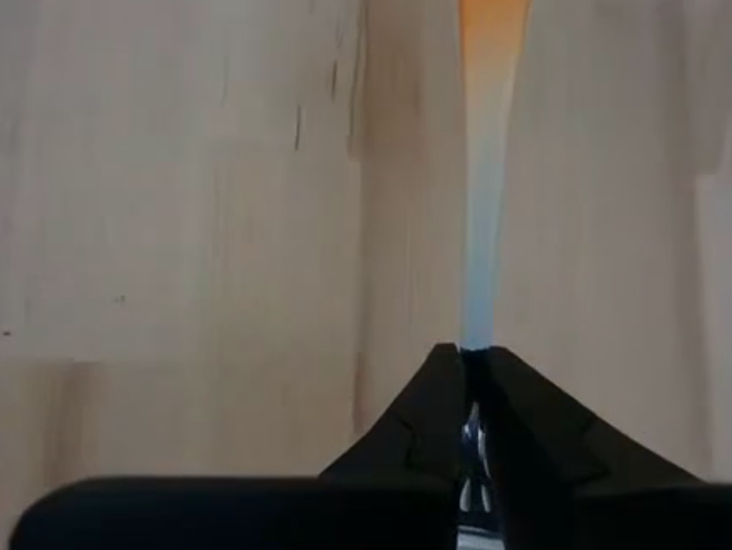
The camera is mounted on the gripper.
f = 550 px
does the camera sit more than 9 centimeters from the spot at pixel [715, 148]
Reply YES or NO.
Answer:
YES
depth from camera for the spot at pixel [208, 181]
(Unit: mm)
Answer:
approximately 166 millimeters
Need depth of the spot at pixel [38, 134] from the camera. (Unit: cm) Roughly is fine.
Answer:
approximately 16 centimeters
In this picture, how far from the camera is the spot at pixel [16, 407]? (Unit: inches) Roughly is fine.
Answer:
approximately 6 inches
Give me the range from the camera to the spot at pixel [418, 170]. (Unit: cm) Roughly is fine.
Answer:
approximately 18 centimeters
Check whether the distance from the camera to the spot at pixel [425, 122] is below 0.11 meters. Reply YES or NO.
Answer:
NO
